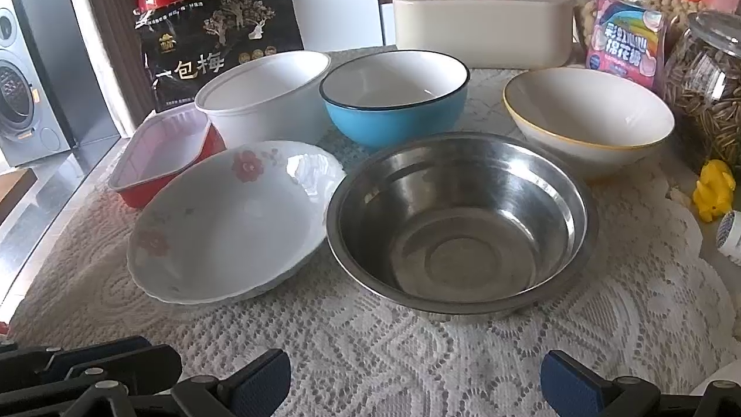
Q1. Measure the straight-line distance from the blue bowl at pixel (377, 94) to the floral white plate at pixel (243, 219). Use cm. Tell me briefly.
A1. Roughly 19.0 cm in a straight line.

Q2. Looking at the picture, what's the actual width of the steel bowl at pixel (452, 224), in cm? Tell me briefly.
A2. Best guess: 16.8 cm.

